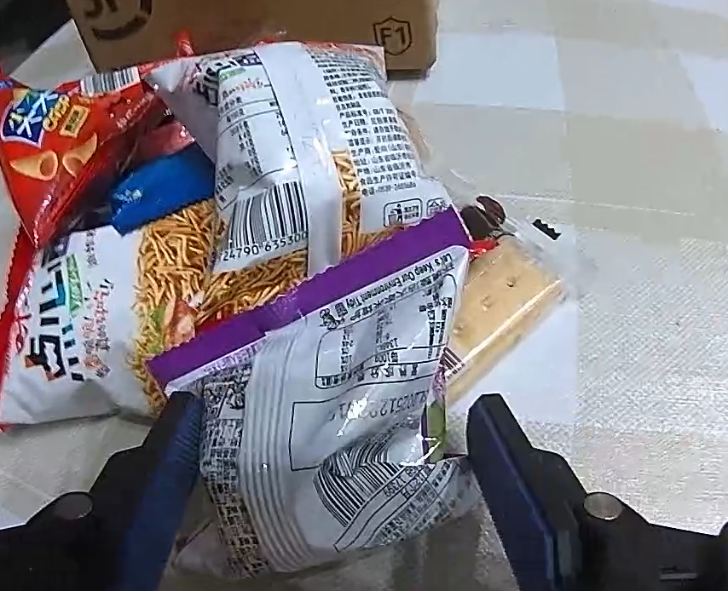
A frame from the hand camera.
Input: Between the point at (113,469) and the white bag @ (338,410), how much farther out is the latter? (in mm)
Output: 32 mm.
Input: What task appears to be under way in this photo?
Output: The gripper seems to be picking up or sorting packaged snacks from a pile.
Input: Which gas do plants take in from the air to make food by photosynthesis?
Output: Plants take in carbon dioxide.
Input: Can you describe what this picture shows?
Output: A pile of packaged snacks in colorful wrappers sits on a pale checked cloth in front of a cardboard box, with two dark gripper jaws reaching in from the bottom.
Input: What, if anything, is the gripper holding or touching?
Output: Its open jaws are on either side of a white and purple snack packet, but it doesn't clearly have a grip on it.
